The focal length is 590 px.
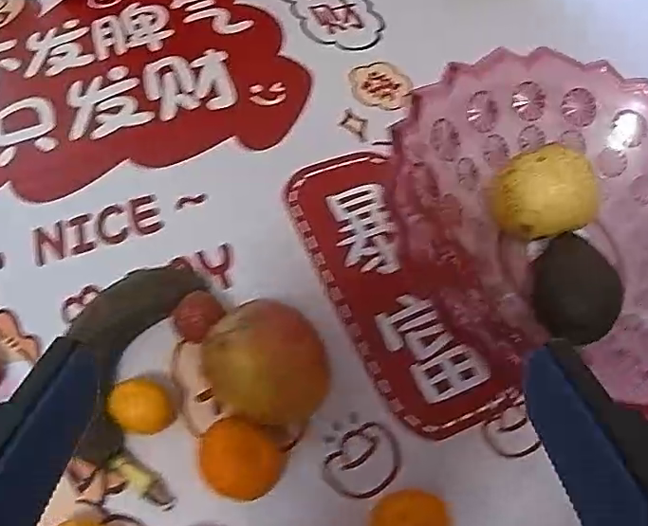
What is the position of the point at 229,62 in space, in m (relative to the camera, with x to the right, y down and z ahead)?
(-0.080, -0.169, 0.468)

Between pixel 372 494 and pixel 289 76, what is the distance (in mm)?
327

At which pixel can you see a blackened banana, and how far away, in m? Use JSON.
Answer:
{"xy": [137, 303], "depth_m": 0.325}

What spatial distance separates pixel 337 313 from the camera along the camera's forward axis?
1.176 feet

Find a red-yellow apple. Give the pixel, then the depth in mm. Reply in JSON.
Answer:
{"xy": [264, 361], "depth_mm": 278}

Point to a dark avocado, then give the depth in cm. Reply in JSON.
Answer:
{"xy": [577, 300], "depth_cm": 31.0}

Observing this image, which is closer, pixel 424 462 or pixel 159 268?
pixel 424 462

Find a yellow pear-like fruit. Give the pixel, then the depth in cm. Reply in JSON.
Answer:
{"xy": [544, 190], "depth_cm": 33.7}

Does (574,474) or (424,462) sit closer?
(574,474)

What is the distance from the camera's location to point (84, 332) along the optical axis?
309mm

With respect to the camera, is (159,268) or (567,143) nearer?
(159,268)

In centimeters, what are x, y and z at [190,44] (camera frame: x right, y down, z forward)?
(-11.8, -19.1, 47.9)

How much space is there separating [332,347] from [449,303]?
0.084 metres

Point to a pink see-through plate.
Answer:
(640,135)

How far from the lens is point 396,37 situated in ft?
1.623

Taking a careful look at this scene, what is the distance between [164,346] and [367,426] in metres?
0.128

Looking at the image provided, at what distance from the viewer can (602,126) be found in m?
0.402

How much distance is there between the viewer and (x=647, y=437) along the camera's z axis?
81mm

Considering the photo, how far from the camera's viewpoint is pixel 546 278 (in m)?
0.325

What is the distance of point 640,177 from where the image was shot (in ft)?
1.288

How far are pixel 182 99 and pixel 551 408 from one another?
0.406 metres

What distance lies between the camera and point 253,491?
278mm
